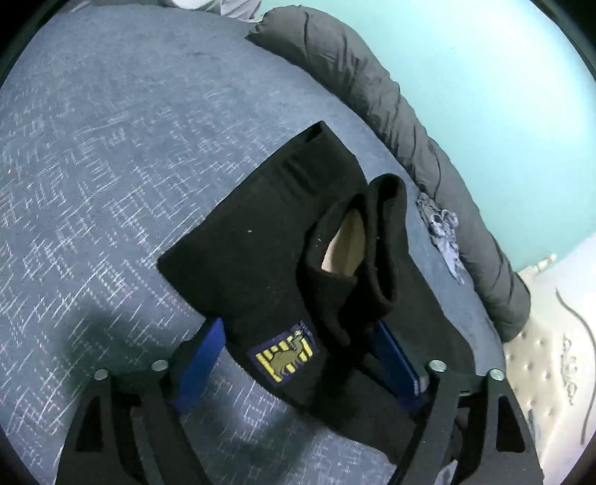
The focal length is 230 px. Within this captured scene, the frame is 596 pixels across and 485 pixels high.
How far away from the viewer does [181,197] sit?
0.423ft

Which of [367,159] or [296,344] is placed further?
[367,159]

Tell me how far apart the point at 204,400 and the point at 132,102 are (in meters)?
0.222

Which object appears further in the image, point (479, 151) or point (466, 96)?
point (479, 151)

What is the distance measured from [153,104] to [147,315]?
174mm

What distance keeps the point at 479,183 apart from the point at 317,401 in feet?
3.872

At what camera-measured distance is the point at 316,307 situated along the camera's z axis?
135 millimetres

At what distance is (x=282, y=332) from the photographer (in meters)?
0.123

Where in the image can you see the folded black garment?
(260, 260)

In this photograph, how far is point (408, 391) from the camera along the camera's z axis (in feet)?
0.215

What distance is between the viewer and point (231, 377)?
0.358 feet

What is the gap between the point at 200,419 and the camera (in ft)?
0.287

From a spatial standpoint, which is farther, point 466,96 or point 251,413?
point 466,96

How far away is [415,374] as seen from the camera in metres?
0.066

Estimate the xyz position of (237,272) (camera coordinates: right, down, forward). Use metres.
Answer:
(-0.031, 0.007, 0.116)

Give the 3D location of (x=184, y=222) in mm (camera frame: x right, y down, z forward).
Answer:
(-67, -21, 125)

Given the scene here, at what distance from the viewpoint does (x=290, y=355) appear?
12.4 centimetres

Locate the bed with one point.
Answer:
(93, 149)

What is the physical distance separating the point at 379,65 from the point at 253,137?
2.165ft
